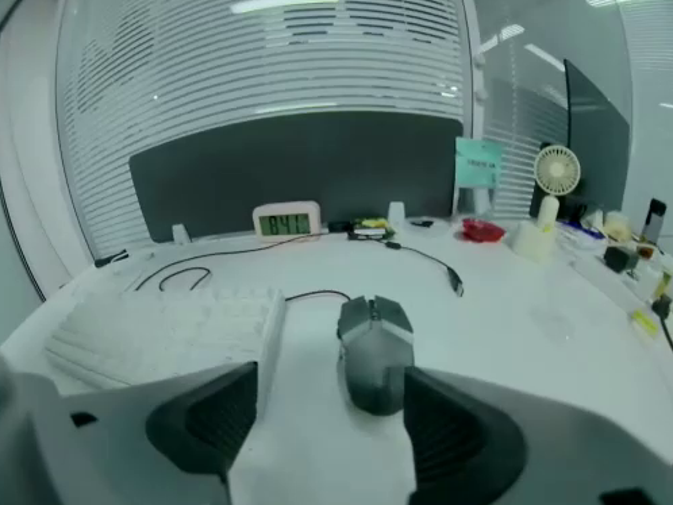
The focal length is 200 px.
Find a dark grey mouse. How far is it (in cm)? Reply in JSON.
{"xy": [373, 353], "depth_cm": 13.5}
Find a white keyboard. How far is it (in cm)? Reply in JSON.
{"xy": [165, 320], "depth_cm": 17.6}
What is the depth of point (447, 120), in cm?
36.2
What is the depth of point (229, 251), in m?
0.399
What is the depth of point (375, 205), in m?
0.452
